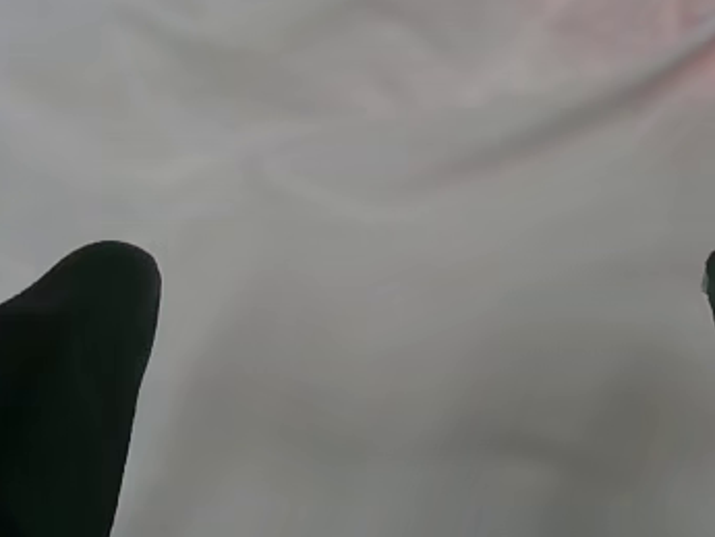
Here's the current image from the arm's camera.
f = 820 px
Give the depth of point x=419, y=104 relative to the camera.
Answer: 19.0 centimeters.
Could you estimate how far point x=231, y=96 is from the camera?
Answer: 19.2 centimeters.
Please determine whether point x=427, y=316 is closer to the camera than point x=388, y=531. Answer yes or no.
Answer: No.
What distance is point x=270, y=249 from the camera at?
Answer: 16.5 centimeters.
Could you estimate how far point x=90, y=529 is from the camera?
Answer: 7.6 centimeters.
Depth to point x=461, y=218, please.
Answer: 16.9 centimeters.
